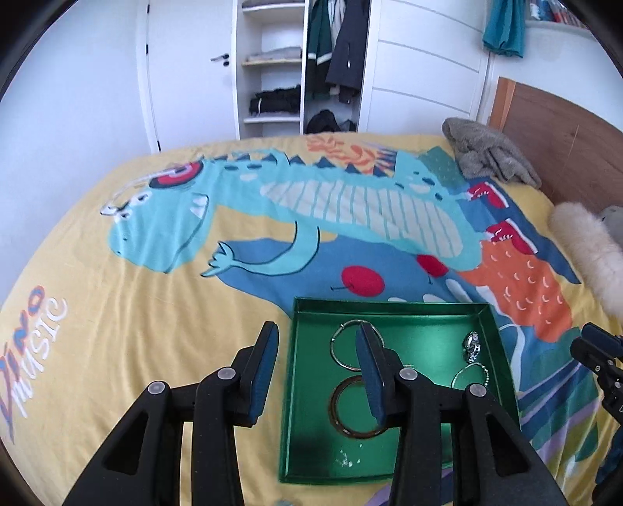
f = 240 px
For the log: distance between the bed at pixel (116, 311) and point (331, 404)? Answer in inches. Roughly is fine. 14 in
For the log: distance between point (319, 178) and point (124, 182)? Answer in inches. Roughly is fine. 28 in
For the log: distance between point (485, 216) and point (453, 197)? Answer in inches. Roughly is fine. 5 in
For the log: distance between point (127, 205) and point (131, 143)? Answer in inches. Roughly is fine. 68 in
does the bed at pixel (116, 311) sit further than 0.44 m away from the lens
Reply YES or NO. NO
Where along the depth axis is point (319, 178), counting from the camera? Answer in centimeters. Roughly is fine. 58 cm
